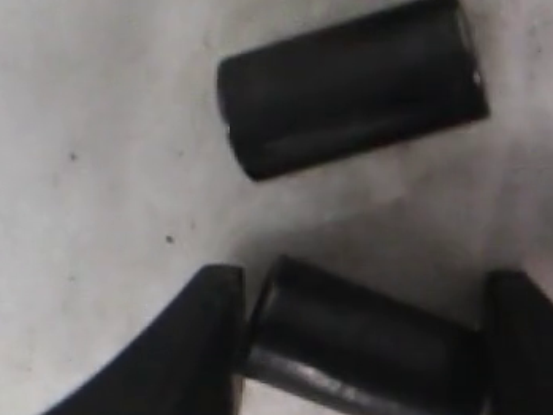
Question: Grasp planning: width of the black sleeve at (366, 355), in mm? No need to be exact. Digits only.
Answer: 16

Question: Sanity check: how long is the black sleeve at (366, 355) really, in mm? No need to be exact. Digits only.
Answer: 34

